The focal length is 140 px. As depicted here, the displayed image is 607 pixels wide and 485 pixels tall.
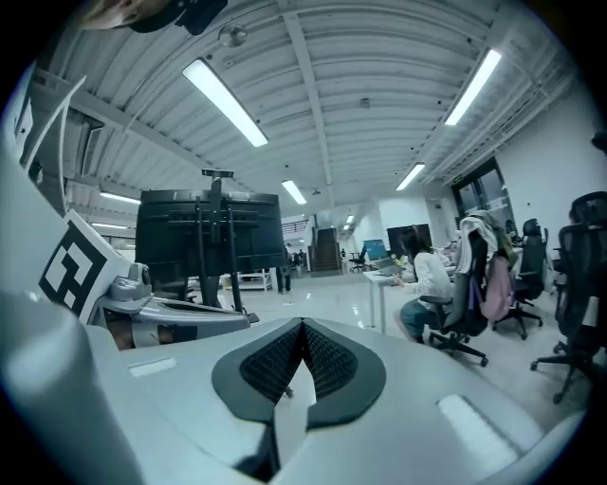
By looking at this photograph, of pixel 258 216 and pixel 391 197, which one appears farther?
pixel 391 197

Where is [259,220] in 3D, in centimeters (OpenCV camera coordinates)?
(-37.4, -21.4, 117.8)

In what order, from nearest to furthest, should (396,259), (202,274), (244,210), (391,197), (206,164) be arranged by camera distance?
(202,274), (244,210), (396,259), (206,164), (391,197)

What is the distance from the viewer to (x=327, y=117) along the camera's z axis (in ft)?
5.103

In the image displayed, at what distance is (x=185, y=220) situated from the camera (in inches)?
32.13

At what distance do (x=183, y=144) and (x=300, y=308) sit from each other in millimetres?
3450

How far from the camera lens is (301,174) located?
2.885m

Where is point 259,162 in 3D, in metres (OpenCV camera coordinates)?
(-0.809, -1.522, 2.360)

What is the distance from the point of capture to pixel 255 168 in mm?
2496

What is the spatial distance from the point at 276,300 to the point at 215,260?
8.803ft

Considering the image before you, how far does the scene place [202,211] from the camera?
865mm

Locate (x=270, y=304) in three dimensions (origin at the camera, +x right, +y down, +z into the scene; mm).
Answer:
(-745, 1340, 3088)

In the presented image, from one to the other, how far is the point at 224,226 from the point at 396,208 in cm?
377.2

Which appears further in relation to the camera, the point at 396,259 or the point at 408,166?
the point at 408,166

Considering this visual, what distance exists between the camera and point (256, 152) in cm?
211.1

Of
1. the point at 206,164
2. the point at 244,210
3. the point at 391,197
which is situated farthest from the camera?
the point at 391,197

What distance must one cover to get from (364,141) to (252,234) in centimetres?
236.1

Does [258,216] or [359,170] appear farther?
[359,170]

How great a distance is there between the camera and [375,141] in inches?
78.03

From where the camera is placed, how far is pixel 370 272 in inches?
65.72

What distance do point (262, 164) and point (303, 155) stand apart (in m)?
0.786

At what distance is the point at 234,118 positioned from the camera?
3.505 feet

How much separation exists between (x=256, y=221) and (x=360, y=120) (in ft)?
6.695
